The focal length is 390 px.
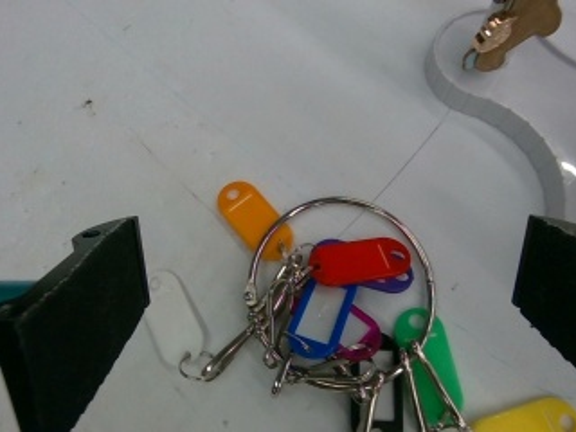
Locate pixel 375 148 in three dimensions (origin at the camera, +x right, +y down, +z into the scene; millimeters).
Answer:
(46, -35, 205)

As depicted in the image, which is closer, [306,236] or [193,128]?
[306,236]

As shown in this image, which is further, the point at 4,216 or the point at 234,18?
the point at 234,18

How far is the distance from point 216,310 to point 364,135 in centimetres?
11.7

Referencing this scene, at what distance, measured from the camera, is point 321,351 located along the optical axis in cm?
15.6

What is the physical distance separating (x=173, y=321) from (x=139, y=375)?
28 millimetres

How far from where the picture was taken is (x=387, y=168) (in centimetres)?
20.1

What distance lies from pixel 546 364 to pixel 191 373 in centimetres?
15.6

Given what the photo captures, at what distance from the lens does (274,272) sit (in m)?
0.190

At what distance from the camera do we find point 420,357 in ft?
0.541

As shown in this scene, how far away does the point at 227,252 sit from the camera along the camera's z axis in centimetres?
19.6

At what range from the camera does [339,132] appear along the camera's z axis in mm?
210

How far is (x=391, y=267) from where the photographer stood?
176 millimetres

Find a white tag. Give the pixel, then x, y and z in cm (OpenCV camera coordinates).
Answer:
(177, 315), at (-5.3, 4.8, 18.9)

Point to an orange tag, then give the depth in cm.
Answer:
(254, 216), 19.8 cm

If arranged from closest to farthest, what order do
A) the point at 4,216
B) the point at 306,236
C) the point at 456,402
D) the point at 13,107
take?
the point at 456,402, the point at 306,236, the point at 4,216, the point at 13,107

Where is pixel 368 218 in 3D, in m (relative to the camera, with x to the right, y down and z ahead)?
(0.040, 0.001, 0.194)

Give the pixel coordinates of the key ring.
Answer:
(344, 270)

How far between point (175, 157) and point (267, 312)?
0.100 metres

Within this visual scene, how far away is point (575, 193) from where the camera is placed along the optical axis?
17.3 cm
